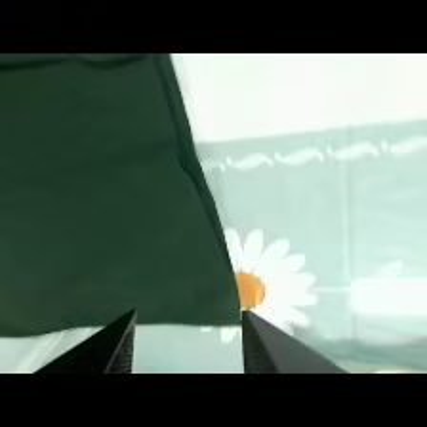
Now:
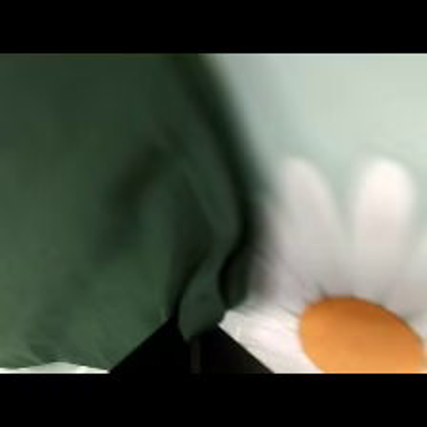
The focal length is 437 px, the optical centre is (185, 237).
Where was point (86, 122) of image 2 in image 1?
[158, 199]
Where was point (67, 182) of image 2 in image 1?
[138, 221]
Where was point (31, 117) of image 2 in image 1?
[130, 194]
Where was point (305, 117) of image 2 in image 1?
[244, 204]
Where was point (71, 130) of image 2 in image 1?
[149, 201]
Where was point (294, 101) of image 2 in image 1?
[241, 199]
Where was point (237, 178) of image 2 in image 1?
[217, 222]
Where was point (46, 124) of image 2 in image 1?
[137, 198]
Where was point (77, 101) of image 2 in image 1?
[156, 191]
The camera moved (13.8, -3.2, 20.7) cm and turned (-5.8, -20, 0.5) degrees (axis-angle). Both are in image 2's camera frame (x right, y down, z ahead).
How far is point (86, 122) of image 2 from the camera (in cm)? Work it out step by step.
Match in image 1: (158, 199)
Lens distortion: small
Without the rotation = (158, 199) rotated by (5.8, 20, -0.5) degrees = (314, 150)
Parallax in x = 314 - 86 = 228 px
Pixels from centre = 314 - 185 = 129 px
Depth = (focal length * move right - pixels from centre * move ahead) / parallax = (437 * 13.8 - 129 * 20.7) / 228 = (6030.6 - 2670.3) / 228 = 3360.3 / 228 = 14.7 cm
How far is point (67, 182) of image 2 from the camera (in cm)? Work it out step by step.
Match in image 1: (138, 221)
Lens distortion: small
Without the rotation = (138, 221) rotated by (5.8, 20, -0.5) degrees = (293, 175)
Parallax in x = 293 - 67 = 226 px
Pixels from centre = 293 - 185 = 108 px
Depth = (focal length * move right - pixels from centre * move ahead) / parallax = (437 * 13.8 - 108 * 20.7) / 226 = (6030.6 - 2235.6) / 226 = 3795 / 226 = 16.8 cm
